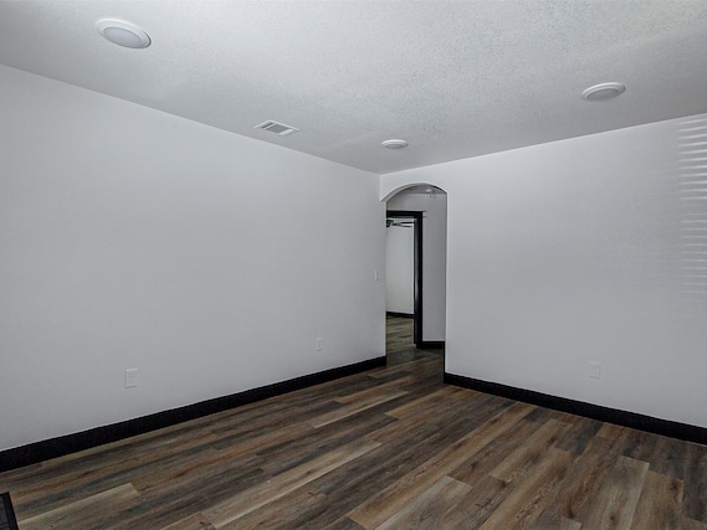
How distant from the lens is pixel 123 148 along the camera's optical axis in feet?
9.62

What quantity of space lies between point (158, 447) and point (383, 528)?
70.2 inches

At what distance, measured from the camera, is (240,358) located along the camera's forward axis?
12.0 ft

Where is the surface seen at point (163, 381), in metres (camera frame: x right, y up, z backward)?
(-1.55, -0.95, -3.14)

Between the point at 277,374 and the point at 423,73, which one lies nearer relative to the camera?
the point at 423,73

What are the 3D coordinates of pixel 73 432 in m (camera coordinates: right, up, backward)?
(-1.95, -1.17, -2.69)

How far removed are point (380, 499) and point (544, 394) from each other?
2.29m

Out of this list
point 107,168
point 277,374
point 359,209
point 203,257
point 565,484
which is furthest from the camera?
point 359,209

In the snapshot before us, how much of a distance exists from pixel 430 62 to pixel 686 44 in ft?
4.39

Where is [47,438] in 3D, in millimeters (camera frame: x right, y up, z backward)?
(-2050, -1168, -2592)

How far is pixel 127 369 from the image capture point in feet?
9.64

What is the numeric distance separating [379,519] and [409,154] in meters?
3.37

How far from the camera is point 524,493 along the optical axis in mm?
2257

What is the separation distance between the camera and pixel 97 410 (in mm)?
2796

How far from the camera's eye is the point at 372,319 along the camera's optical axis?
16.6ft

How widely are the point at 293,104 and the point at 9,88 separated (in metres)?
1.81

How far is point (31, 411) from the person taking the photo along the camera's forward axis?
2530 mm

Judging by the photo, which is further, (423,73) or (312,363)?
(312,363)

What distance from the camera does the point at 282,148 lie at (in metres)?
4.02

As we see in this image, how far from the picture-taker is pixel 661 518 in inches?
80.6

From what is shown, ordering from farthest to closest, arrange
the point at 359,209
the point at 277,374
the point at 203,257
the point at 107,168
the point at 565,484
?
the point at 359,209 > the point at 277,374 > the point at 203,257 > the point at 107,168 > the point at 565,484

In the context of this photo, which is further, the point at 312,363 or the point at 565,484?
the point at 312,363

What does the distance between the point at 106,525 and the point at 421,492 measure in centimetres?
169
